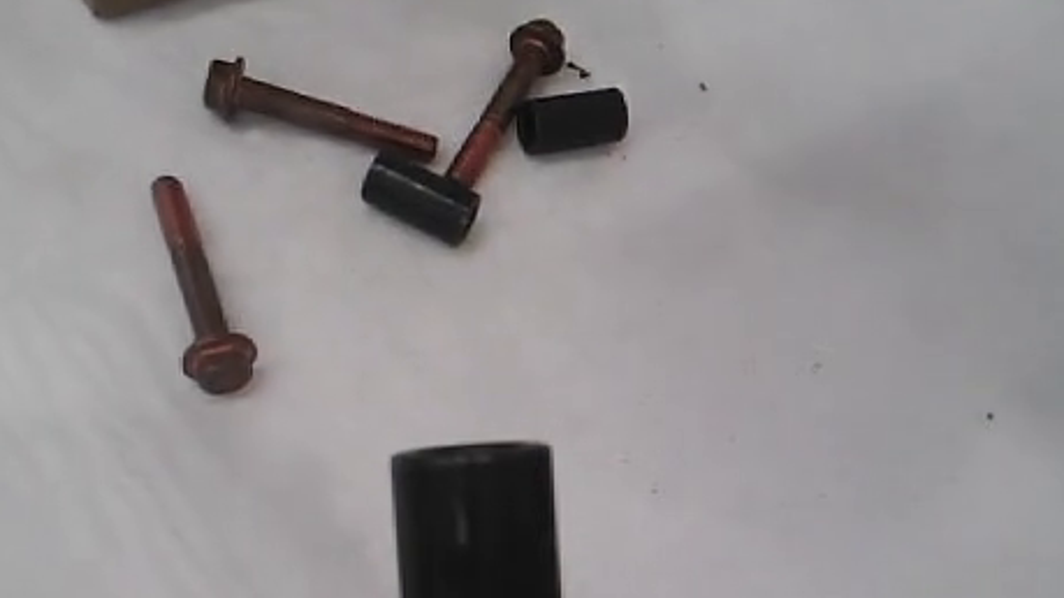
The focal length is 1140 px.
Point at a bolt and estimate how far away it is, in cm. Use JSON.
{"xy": [230, 91], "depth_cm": 38.3}
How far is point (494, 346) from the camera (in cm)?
37.0
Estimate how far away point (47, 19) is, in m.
0.399
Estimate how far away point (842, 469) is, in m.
0.370
